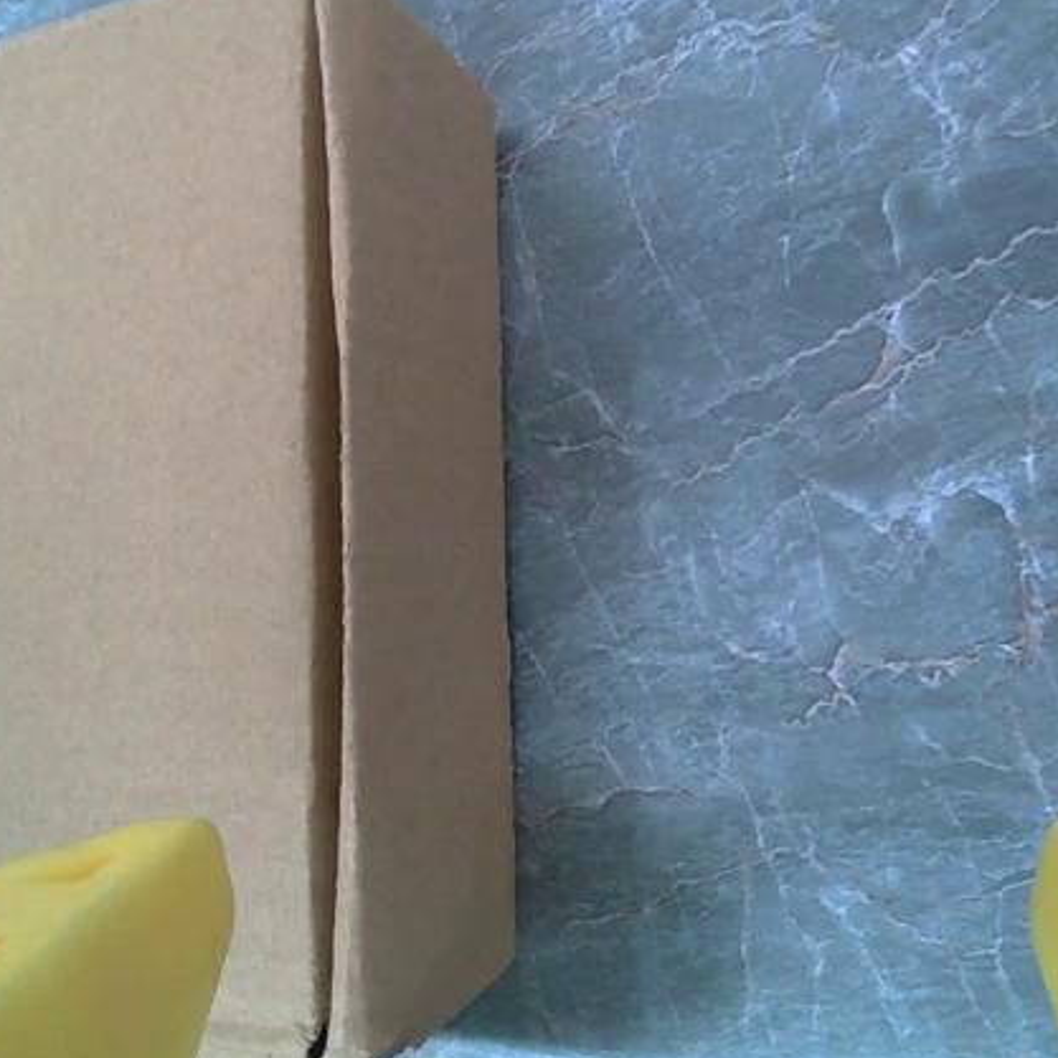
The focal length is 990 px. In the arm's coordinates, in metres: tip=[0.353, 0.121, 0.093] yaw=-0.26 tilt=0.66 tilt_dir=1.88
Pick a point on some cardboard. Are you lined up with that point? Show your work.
Cardboard: pixel (156, 432)
Going straight down, the gripper lands at: (809, 744)
Error right in the picture ≈ -0.088 m
Error up in the picture ≈ 0.049 m
Picture right, in the arm's axes = (cos(yaw), sin(yaw)) = (cos(-0.26), sin(-0.26)) = (0.966, -0.257)
Picture up, in the arm's axes = (-sin(yaw), cos(yaw)) = (0.257, 0.966)
Move = error right × picture right + error up × picture up = -0.088 × (0.966, -0.257) + 0.049 × (0.257, 0.966) = (-0.072, 0.070) m
Target = tip + move = (0.353, 0.121) + (-0.072, 0.070) = (0.281, 0.191) m
Length of the move = √((-0.072)² + 0.070²) = 0.100 m
Lined up (within 0.02 m)? 0.100 ≥ 0.02, so no
